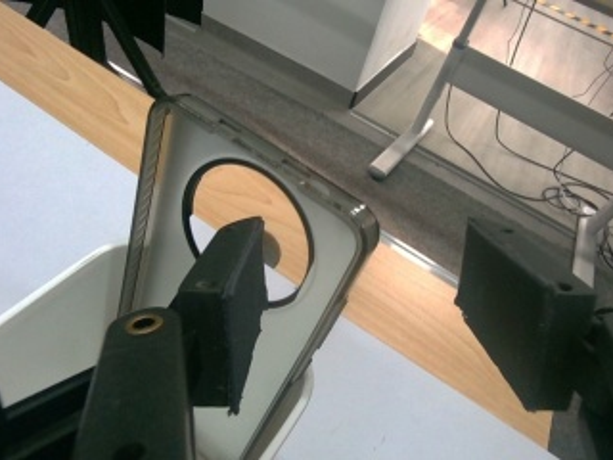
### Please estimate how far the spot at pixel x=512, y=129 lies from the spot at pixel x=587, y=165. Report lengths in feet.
1.2

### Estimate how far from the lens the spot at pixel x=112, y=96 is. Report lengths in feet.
1.4

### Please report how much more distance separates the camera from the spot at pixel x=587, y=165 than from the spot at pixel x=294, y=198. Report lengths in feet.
5.7

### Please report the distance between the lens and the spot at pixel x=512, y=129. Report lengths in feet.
6.3

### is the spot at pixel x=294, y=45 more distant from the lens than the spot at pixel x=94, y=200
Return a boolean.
true

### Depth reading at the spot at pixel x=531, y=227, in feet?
4.8

